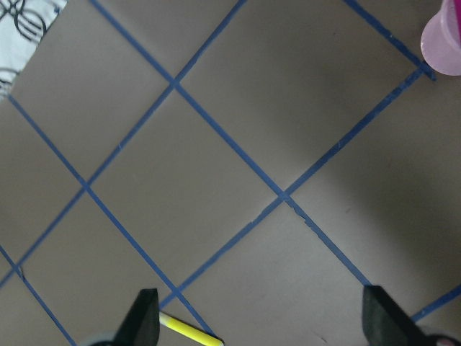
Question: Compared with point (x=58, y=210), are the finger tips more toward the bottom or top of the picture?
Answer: bottom

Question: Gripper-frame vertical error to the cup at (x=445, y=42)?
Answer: up: 176 millimeters

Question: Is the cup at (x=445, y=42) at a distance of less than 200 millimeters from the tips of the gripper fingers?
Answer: no

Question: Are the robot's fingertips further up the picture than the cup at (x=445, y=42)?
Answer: no

